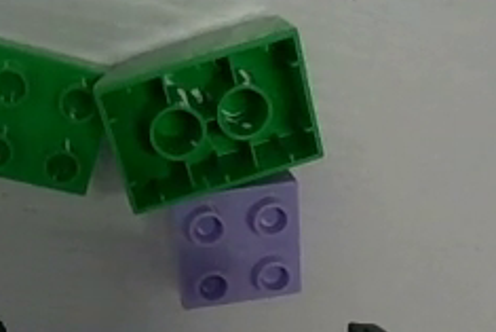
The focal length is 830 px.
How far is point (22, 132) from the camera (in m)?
0.20
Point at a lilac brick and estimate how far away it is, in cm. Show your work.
Position in the image: (239, 250)
Endpoints: (179, 252), (298, 235)
Apparent span = sqrt((298 - 179)**2 + (252 - 235)**2) = 120 px
Actual span ~ 3.0 cm
Distance from the camera = focal length * actual span / apparent span = 830 * 3.0 / 120 = 20.8 cm
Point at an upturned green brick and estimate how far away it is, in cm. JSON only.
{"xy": [216, 121], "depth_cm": 19.4}
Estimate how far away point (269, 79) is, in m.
0.19
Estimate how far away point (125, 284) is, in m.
0.23
